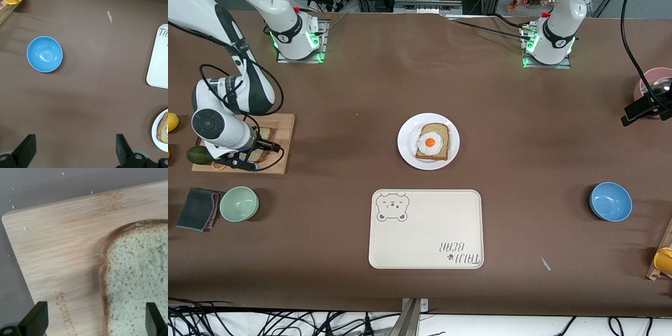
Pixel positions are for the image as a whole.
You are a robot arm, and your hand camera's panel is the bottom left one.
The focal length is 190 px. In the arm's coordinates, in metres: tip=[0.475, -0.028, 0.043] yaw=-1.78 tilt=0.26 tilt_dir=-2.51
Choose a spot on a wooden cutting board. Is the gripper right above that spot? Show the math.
Wooden cutting board: pixel (66, 240)
Where the gripper would land: (93, 288)
Error right in the picture: about -0.024 m
Error up in the picture: about 0.054 m
Picture right, in the arm's axes = (cos(yaw), sin(yaw)) = (cos(-1.78), sin(-1.78)) = (-0.208, -0.978)
Picture up, in the arm's axes = (-sin(yaw), cos(yaw)) = (0.978, -0.208)
Move = error right * picture right + error up * picture up = -0.024 * (-0.208, -0.978) + 0.054 * (0.978, -0.208) = (0.058, 0.012) m
Target = tip + move = (0.475, -0.028) + (0.058, 0.012) = (0.533, -0.016) m
Length of the move = sqrt(0.058^2 + 0.012^2) = 0.059 m
Lined up (within 0.02 m)? 0.059 >= 0.02, so no
